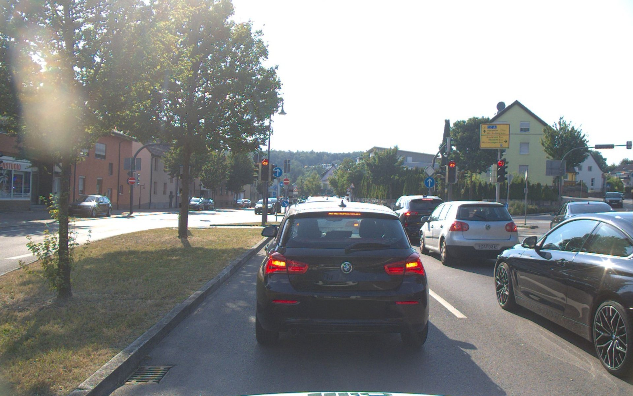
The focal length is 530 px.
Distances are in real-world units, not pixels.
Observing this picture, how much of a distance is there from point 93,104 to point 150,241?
30.8 ft

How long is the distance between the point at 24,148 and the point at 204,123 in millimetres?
19926

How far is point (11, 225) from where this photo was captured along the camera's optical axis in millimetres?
25770

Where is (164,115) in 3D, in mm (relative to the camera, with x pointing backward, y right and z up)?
(-17116, -5057, 2426)

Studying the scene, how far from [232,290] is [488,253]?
618 centimetres

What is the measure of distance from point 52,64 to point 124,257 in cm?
651

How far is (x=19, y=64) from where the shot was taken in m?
5.93

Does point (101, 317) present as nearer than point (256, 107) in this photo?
Yes

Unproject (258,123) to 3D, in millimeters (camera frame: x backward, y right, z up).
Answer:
(-19033, -2269, 2429)

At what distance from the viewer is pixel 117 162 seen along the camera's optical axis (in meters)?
52.0

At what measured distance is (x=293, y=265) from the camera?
4975 millimetres

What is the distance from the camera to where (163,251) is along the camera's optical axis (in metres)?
13.4

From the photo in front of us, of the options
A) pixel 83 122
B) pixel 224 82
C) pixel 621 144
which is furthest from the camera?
pixel 621 144

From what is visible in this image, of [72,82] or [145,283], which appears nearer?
[72,82]

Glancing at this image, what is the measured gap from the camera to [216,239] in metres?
17.2

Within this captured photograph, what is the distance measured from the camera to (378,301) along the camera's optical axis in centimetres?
477

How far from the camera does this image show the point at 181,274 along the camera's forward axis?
30.9 ft

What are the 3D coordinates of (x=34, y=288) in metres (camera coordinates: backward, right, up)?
(-7.71, -4.15, -1.30)

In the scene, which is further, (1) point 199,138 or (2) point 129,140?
(2) point 129,140

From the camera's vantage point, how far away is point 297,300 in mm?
4806

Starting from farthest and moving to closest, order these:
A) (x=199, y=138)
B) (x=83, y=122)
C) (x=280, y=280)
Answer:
1. (x=199, y=138)
2. (x=83, y=122)
3. (x=280, y=280)

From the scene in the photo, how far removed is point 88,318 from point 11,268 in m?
6.04

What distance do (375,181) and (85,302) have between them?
2216 inches
